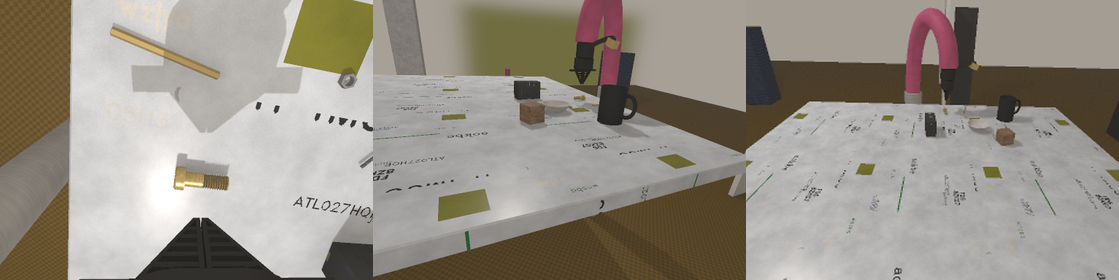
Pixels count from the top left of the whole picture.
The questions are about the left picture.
Query: Tell me how far into the scene the nut sits, measured from the camera. Give it in centimeters. Just the number.
Result: 18.0
Query: Tell me how far into the scene the bolt at (199, 180) sits, measured from the camera. Give it in centimeters. Just the number.
Result: 19.8
Query: Which way, and how far, should the hand shift sideways to be centered on the nut (centimeters)? Just the number. Positive means right.
Result: 10.9
Query: Up or down in the image to point at the nut?
Result: up
